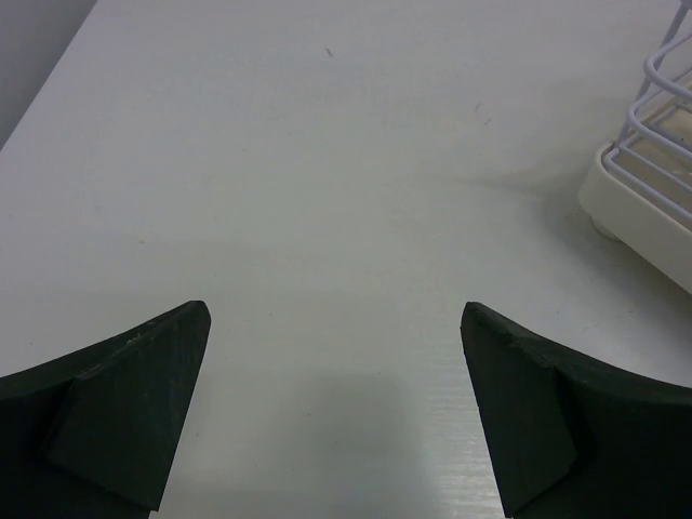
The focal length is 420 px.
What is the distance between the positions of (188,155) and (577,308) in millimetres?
267

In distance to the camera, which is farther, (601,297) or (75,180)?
(75,180)

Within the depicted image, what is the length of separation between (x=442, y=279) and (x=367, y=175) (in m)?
0.089

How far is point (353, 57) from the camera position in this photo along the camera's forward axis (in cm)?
36.1

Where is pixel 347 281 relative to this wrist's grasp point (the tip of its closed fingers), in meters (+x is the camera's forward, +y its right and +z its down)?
(0.089, 0.005, 0.001)

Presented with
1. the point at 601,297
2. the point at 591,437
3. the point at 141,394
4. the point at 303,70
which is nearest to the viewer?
the point at 591,437

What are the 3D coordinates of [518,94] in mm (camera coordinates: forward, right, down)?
(335, 134, -124)

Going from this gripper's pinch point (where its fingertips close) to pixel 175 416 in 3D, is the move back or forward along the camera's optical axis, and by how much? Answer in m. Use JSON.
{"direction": "back", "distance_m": 0.027}

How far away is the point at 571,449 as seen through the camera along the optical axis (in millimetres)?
75

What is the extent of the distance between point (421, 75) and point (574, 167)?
0.465 feet

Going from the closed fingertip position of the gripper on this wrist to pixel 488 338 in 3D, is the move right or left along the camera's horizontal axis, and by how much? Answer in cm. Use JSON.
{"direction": "right", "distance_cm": 4.6}

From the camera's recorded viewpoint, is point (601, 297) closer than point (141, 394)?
No

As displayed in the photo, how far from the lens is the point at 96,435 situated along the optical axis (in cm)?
8.4

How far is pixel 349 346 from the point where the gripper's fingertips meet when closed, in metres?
0.077

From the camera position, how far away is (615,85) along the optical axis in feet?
1.121

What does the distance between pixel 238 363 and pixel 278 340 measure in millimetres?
23

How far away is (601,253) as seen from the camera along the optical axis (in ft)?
0.823

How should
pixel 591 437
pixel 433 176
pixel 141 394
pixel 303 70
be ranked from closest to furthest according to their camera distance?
pixel 591 437, pixel 141 394, pixel 433 176, pixel 303 70

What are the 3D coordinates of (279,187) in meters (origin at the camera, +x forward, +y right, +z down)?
(0.275, -0.045, -0.041)

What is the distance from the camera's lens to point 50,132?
1.026 feet

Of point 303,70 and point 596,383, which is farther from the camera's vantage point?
point 303,70

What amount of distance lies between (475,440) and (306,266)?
126mm

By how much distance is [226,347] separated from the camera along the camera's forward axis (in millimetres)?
216

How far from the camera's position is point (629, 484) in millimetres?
62

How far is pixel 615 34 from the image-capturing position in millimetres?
383

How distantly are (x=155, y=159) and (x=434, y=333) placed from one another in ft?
0.732

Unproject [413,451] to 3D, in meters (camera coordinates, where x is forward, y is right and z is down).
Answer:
(0.192, 0.030, 0.093)
